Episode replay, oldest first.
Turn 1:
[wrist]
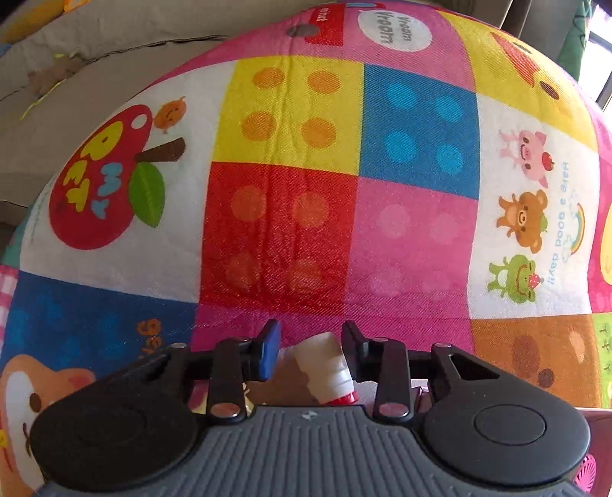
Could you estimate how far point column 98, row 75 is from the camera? 21.5 inches
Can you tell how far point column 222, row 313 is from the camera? 6.9 inches
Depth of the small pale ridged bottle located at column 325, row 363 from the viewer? 5.0 inches
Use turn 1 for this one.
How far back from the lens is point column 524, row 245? 7.9 inches
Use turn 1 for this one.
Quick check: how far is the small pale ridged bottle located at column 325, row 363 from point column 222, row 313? 3.2 inches
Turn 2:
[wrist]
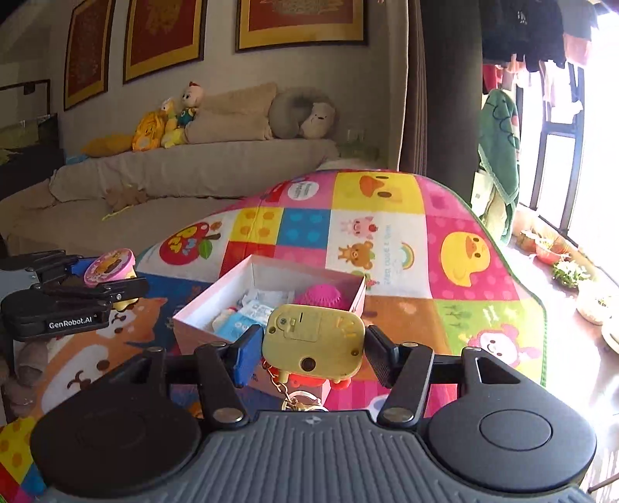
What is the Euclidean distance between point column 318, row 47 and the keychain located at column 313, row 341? 59.3 inches
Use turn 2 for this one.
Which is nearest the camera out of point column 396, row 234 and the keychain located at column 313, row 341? the keychain located at column 313, row 341
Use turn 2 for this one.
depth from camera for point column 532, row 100 79.8 inches
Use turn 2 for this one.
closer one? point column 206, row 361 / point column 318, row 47 point column 206, row 361
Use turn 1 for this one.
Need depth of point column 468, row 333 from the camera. 7.4 inches
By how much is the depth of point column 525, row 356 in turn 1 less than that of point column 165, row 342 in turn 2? 7.9 inches
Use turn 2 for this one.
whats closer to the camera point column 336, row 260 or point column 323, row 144 point column 336, row 260
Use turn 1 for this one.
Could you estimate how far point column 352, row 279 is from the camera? 7.5 inches
